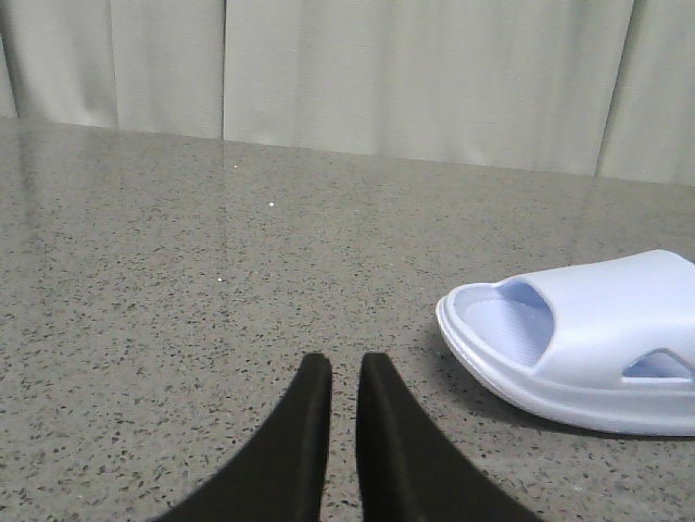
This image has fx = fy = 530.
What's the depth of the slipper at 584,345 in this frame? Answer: 9.0 inches.
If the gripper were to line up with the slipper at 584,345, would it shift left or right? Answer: Right.
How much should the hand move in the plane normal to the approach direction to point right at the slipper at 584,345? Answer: 4.0 inches right, then 2.0 inches down.
